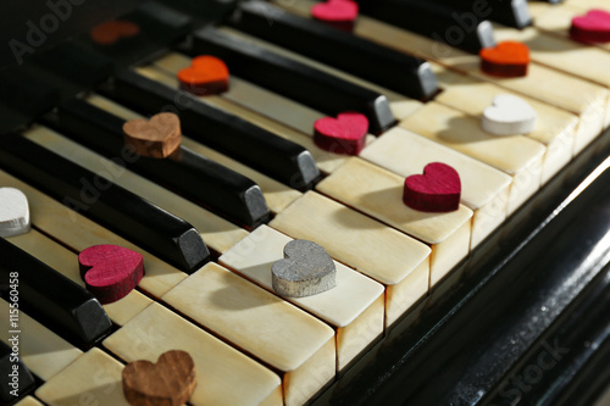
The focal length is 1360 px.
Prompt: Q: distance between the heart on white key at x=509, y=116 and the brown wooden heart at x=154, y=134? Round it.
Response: 0.12 m

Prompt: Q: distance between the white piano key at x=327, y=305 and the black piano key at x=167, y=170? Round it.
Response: 0.08 m

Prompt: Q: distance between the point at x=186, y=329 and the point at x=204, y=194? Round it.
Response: 0.06 m

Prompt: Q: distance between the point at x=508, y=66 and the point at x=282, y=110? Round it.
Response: 0.08 m

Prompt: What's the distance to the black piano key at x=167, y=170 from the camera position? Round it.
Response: 0.43 m

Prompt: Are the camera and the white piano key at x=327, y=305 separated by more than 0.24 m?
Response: yep

